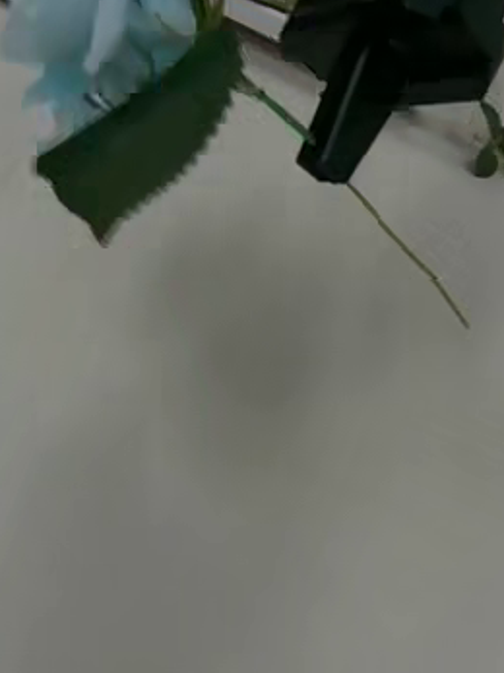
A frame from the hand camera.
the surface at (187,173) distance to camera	60.7 centimeters.
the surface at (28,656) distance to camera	34.0 centimeters.
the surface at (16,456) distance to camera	40.4 centimeters.
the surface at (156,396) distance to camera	46.1 centimeters.
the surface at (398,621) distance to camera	42.0 centimeters.
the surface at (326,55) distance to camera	39.2 centimeters.
